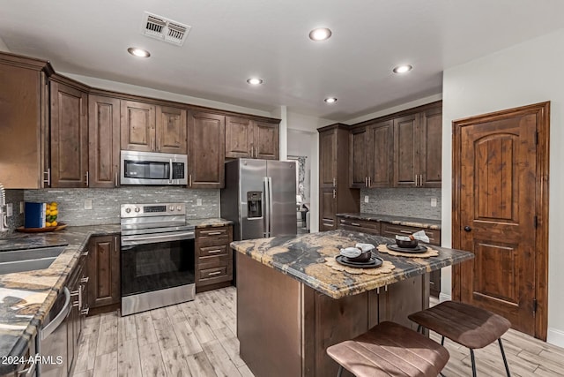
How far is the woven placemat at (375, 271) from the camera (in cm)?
144.3
